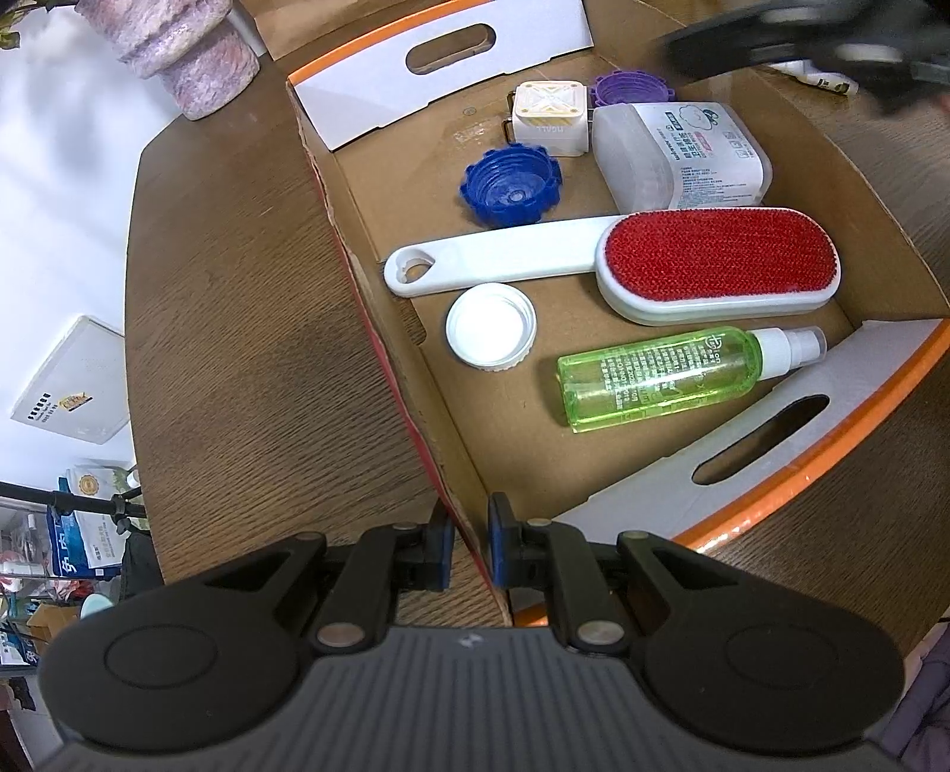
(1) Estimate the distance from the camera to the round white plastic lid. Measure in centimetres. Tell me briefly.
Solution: Approximately 20.2 centimetres.
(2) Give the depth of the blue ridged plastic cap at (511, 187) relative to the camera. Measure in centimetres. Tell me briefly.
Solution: Estimated at 21.9 centimetres.
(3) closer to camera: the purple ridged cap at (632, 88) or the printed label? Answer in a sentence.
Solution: It looks like the printed label is nearer.
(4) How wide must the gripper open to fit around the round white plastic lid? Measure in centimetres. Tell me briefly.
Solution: Just about 4.2 centimetres.
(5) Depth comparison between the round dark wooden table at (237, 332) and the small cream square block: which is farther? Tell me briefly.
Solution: The round dark wooden table, by depth.
